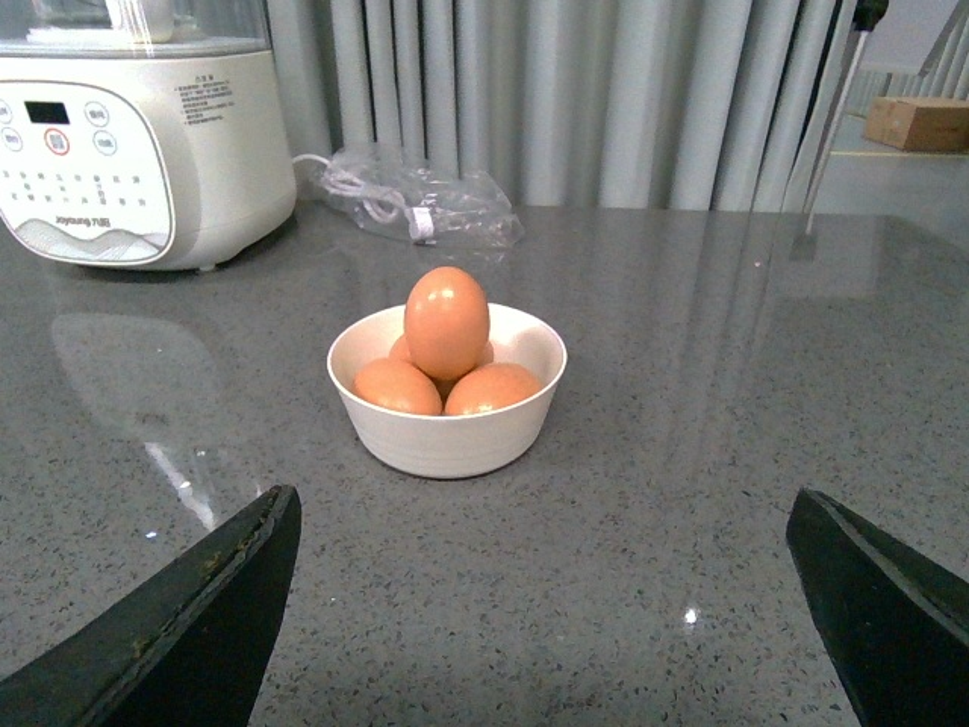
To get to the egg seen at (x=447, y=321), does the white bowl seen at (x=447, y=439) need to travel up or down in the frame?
Up

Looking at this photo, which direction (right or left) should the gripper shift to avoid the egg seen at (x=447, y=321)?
Right

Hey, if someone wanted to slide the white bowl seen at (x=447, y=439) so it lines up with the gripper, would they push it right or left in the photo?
Right

